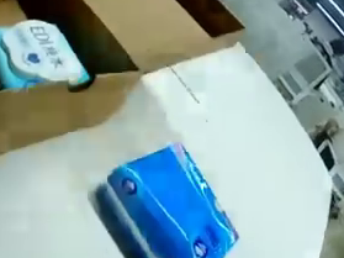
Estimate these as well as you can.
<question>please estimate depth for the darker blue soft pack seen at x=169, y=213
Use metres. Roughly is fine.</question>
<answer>Approx. 0.22 metres.</answer>
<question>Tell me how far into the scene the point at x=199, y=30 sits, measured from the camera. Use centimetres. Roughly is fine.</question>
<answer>Approx. 34 centimetres.</answer>
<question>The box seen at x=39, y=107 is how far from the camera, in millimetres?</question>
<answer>Approx. 196 millimetres.</answer>
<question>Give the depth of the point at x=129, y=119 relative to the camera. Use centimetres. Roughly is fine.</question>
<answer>Approx. 35 centimetres.</answer>
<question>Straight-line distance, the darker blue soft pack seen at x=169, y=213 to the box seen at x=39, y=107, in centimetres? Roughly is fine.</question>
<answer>Approx. 15 centimetres.</answer>
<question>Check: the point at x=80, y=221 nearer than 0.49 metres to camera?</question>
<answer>Yes.</answer>
